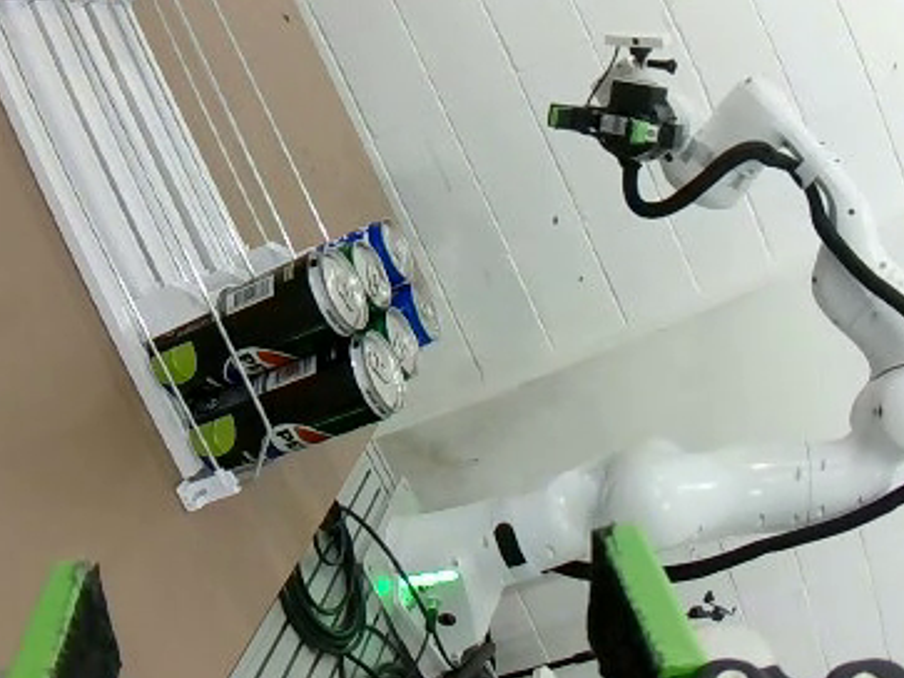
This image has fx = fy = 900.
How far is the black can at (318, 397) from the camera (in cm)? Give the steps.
Physical size ≈ 14.2 cm
Endpoints: (193, 450), (398, 365)
Apparent size = √((398 - 193)² + (450 - 365)²) = 222 px
Depth = focal length × physical size / apparent size = 900 × 14.2 / 222 = 57.6 cm
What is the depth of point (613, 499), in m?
1.004
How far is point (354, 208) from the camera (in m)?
1.060
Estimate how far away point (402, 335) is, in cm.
61.9
